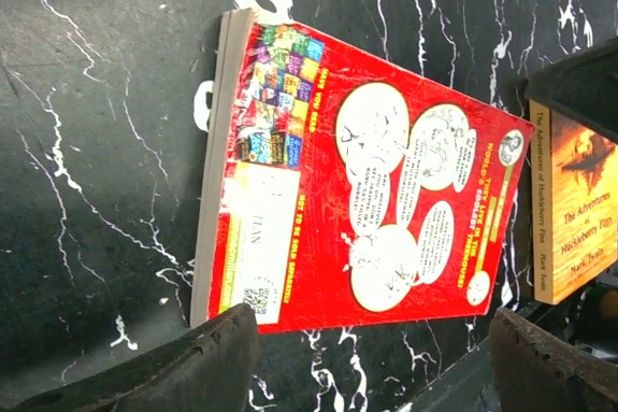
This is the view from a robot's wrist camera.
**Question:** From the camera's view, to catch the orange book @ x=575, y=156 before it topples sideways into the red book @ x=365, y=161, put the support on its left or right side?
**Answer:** Left

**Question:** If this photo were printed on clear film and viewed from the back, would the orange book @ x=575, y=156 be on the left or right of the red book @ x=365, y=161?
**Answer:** Left

